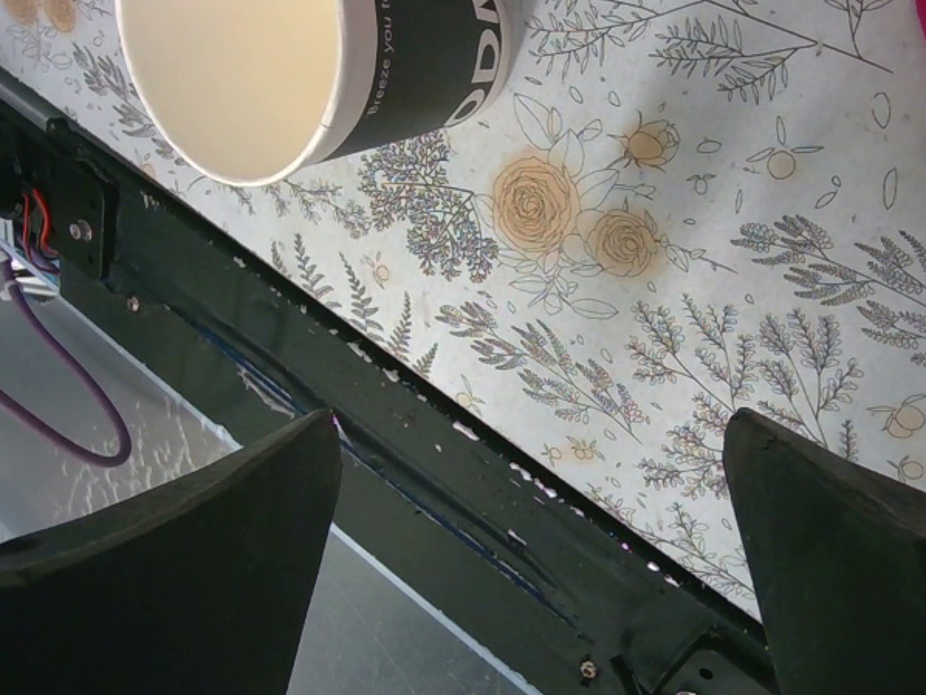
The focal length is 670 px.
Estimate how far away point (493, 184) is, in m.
0.283
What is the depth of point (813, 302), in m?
0.237
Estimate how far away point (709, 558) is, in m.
0.290
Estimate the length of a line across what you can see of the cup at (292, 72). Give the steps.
Real size ≈ 12.5 cm
Opposite edges: (130, 72), (505, 72)
Apparent size = 505 - 130 = 375 px
